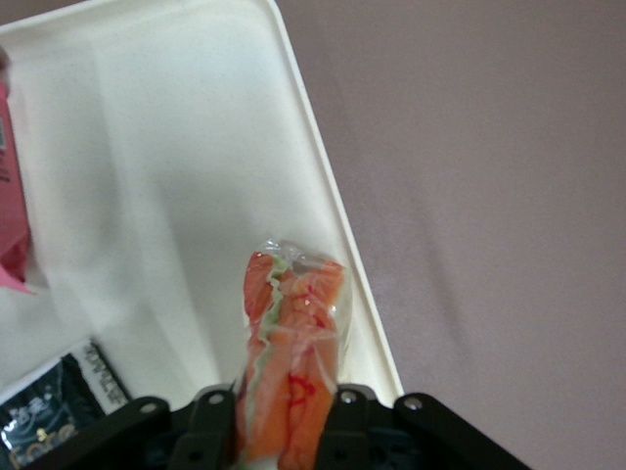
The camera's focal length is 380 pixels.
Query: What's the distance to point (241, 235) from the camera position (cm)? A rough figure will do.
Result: Estimated at 20cm.
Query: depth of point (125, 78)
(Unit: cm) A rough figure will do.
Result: Around 19cm.
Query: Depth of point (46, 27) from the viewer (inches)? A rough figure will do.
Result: I'd say 7in.
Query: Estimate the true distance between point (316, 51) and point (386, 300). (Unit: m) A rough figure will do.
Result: My estimate is 0.14m.
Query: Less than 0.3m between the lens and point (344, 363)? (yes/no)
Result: yes
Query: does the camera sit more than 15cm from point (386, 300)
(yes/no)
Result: yes
